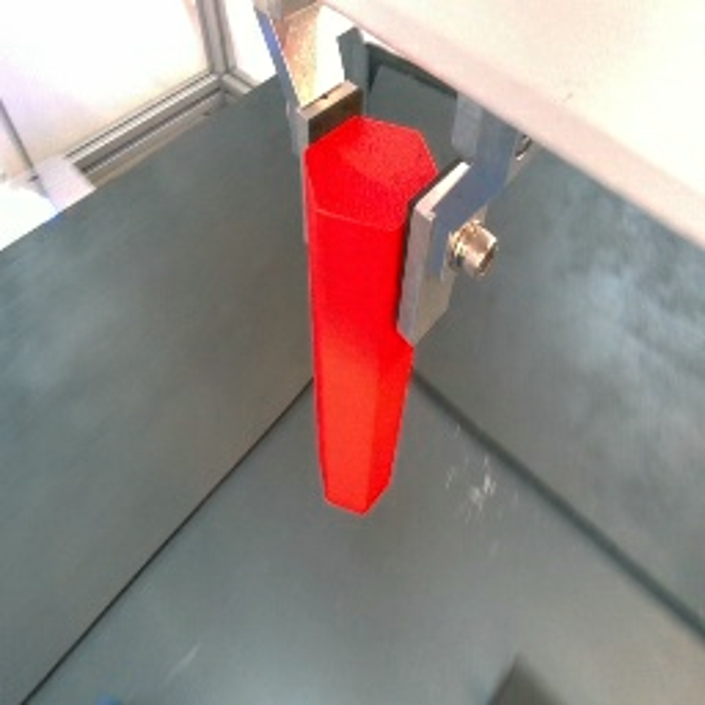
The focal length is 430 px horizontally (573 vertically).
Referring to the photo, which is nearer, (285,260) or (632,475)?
(632,475)

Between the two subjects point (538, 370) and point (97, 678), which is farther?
point (538, 370)

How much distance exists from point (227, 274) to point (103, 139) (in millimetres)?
478

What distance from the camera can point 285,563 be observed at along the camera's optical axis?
0.359 metres

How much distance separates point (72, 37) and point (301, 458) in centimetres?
65.6

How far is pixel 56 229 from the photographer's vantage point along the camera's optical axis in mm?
321

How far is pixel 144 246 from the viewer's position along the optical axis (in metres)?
0.355

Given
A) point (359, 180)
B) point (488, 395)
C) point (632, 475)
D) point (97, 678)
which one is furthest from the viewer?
point (488, 395)

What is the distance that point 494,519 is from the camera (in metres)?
0.373

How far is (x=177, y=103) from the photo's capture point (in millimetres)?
767

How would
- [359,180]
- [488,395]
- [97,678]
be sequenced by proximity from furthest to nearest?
[488,395]
[97,678]
[359,180]

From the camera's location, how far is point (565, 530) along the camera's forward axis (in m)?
0.368

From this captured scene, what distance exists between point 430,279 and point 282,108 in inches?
13.61

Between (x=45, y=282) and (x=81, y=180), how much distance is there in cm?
36.8

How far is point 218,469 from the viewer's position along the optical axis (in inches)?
15.27

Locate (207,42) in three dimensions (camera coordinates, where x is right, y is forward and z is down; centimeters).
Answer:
(-25.6, 80.2, -44.1)

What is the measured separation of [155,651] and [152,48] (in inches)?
29.83

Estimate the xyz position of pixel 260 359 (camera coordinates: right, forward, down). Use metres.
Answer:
(-0.079, 0.408, 0.003)

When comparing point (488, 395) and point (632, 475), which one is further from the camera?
point (488, 395)

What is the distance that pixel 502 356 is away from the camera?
0.395 metres

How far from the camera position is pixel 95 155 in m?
0.688

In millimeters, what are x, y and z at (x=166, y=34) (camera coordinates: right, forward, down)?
(-322, 774, -437)

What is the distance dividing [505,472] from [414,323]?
30.0 cm
